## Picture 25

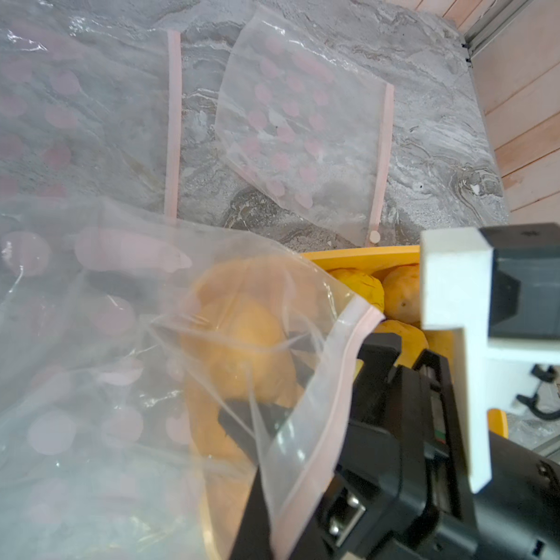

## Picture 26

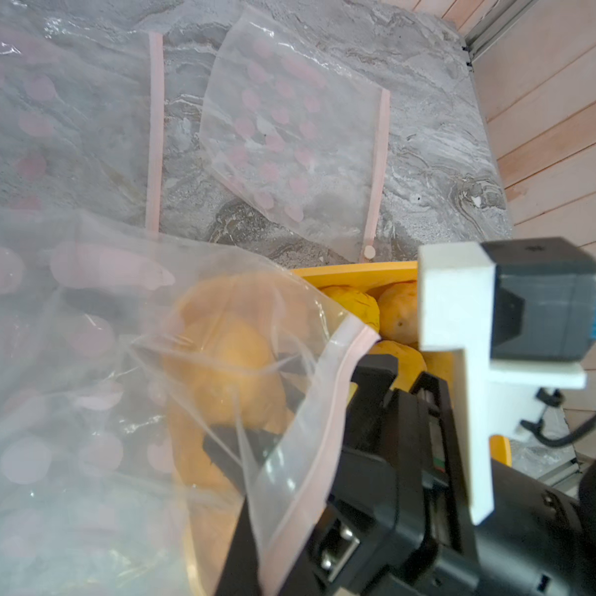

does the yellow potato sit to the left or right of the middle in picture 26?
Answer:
right
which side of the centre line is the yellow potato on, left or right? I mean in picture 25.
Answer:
right
